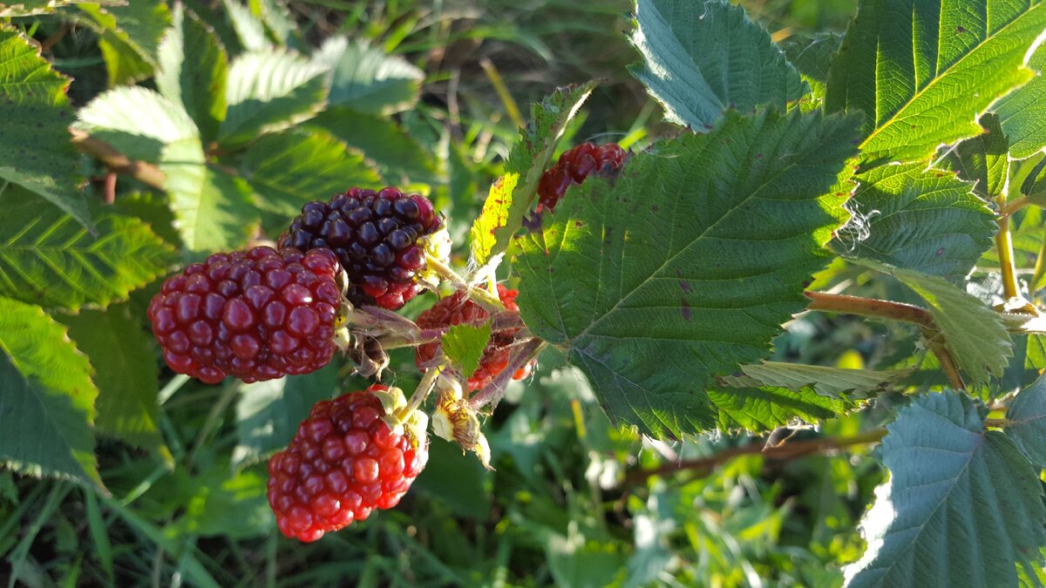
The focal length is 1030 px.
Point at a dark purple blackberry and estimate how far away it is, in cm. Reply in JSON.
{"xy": [370, 239], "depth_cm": 13.9}
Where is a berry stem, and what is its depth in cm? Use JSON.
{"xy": [465, 287], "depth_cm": 13.9}
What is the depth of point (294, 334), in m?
0.13
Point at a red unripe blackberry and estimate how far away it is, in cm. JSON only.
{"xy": [249, 314], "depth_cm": 12.8}
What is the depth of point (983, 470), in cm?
14.9
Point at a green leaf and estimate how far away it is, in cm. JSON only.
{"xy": [685, 260], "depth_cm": 13.7}
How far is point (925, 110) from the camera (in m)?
0.14
